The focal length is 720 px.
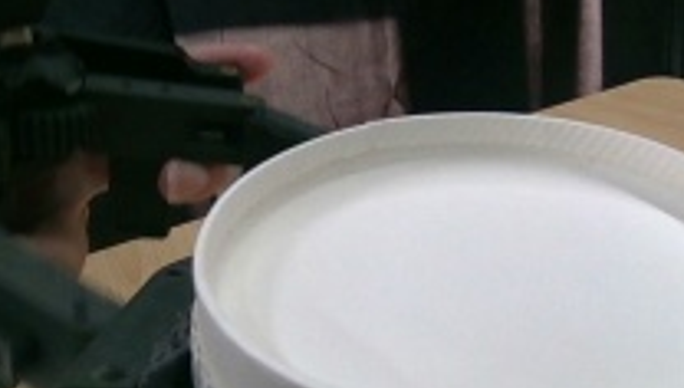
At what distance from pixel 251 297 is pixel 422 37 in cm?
134.8

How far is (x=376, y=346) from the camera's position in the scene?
61 mm

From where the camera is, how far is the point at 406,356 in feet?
0.20

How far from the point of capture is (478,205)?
7.9 cm

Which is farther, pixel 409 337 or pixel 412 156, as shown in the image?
pixel 412 156

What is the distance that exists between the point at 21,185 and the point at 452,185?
0.15m

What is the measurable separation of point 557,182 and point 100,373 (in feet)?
0.18

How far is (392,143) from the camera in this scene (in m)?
0.09

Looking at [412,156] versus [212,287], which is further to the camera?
[412,156]

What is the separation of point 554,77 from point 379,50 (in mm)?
431

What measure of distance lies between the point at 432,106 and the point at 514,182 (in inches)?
54.10

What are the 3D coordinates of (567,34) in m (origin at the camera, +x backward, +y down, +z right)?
(-1.516, -0.338, 0.482)

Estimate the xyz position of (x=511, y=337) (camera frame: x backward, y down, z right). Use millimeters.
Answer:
(-61, 13, 15)

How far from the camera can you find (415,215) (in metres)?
0.08

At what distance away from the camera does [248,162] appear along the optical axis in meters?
0.20

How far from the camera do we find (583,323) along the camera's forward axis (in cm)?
6.2

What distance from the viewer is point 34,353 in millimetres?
121

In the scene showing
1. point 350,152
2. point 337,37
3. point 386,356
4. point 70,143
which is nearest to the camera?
point 386,356

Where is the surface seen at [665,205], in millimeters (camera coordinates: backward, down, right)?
(-77, 1, 36)

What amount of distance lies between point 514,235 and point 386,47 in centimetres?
130.9

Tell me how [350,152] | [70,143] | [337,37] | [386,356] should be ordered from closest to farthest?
[386,356]
[350,152]
[70,143]
[337,37]

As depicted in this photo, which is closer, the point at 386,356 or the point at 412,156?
the point at 386,356

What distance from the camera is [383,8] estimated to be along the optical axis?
1319mm
